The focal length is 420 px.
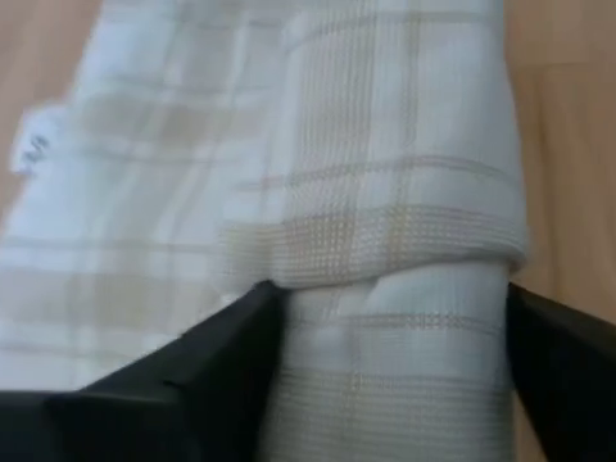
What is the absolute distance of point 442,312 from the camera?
8.6 centimetres

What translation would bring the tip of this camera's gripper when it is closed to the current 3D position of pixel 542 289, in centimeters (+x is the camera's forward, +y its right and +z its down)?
(2.2, 5.7, -0.1)

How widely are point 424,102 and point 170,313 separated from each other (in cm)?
11.8

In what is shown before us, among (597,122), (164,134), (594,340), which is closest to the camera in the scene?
(594,340)

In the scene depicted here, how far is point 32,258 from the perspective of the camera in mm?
176

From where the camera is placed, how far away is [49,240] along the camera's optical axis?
177mm

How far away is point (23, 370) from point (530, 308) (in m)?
0.17

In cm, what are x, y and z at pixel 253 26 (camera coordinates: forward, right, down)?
(19.6, -2.5, -9.5)

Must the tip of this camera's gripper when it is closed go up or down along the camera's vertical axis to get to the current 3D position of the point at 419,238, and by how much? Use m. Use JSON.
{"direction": "up", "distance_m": 0.019}

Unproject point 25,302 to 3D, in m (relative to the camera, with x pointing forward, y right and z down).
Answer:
(0.171, -0.110, 0.028)

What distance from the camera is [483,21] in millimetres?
110

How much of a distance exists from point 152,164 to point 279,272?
10.4 centimetres

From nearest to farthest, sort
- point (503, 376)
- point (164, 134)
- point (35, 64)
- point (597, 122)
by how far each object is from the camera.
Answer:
point (503, 376), point (597, 122), point (164, 134), point (35, 64)

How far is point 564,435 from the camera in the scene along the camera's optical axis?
0.231 ft

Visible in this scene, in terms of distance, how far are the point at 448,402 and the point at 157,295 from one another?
0.12m

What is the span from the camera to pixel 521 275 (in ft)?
0.44

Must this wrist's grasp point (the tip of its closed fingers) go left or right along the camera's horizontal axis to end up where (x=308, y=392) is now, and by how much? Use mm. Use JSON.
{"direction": "left", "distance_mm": 20}

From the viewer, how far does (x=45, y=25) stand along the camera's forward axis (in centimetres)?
23.4

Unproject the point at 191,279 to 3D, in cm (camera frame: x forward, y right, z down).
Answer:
(16.1, -4.3, 1.8)

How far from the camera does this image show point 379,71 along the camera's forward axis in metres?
0.11

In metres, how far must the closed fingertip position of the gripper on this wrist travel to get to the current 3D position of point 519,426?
0.06

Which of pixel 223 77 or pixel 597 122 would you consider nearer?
pixel 597 122

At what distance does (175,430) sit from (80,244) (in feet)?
0.46

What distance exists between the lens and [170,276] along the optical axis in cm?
16.5

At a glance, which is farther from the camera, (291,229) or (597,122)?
(597,122)

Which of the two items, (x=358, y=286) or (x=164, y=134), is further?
(x=164, y=134)

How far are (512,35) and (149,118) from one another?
6.26 inches
